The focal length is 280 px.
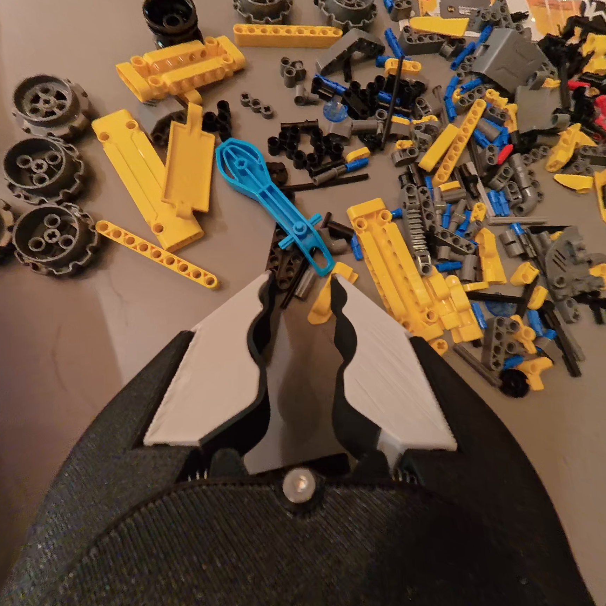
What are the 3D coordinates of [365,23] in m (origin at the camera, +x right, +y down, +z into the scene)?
(0.042, -0.188, 0.192)

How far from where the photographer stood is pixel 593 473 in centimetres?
15.7

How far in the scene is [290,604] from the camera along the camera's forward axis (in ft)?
0.13

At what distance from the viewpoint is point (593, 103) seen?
19.7 cm

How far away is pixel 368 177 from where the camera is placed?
178mm

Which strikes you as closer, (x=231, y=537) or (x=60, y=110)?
(x=231, y=537)

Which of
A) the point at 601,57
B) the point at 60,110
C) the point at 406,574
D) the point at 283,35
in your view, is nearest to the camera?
the point at 406,574

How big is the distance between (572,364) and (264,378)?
189 mm

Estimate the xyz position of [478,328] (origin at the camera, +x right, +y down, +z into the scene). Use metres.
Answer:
(0.098, 0.014, 0.157)

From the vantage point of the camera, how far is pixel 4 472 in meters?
0.13

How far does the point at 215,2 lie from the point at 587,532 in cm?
39.6

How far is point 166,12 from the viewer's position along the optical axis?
176mm

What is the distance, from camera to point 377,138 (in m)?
0.18

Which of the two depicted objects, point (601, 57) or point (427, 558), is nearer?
point (427, 558)

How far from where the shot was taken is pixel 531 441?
0.16 m

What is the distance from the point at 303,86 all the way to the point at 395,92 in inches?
2.30

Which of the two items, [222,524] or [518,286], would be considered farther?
[518,286]

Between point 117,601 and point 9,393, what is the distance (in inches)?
6.18

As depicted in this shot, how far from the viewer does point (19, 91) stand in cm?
15.7

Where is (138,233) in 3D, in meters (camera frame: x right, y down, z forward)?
(-0.093, -0.040, 0.161)

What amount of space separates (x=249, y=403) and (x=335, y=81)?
0.22 m

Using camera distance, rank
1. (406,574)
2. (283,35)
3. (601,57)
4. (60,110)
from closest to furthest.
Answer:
(406,574) → (60,110) → (283,35) → (601,57)

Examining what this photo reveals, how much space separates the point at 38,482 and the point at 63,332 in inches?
2.81
